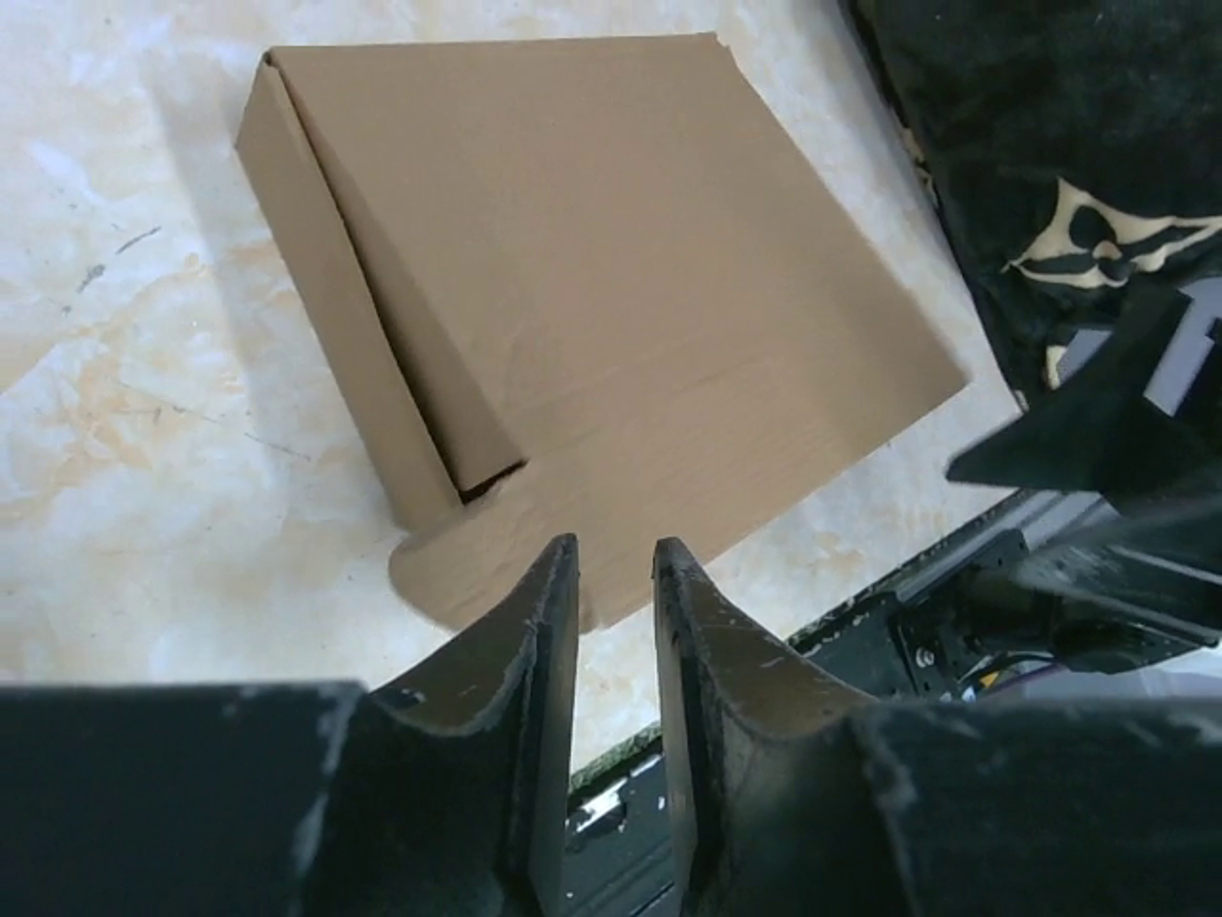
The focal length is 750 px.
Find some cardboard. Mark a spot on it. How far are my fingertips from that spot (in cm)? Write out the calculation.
Where the fingertips would meet: pixel (625, 556), depth ≈ 14.9 cm
Cardboard: pixel (596, 304), depth ≈ 29.5 cm
Ahead = object depth - fingertip depth = 29.5 - 14.9 = 14.6 cm
Right of the fingertips ≈ -1.0 cm
Down from the fingertips ≈ -8.0 cm
Total distance = √(ahead² + right² + down²) = √(14.6² + (-1.0)² + (-8.0)²) = 16.7 cm
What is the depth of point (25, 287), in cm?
26.3
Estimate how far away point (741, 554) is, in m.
0.448
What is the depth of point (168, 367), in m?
0.286
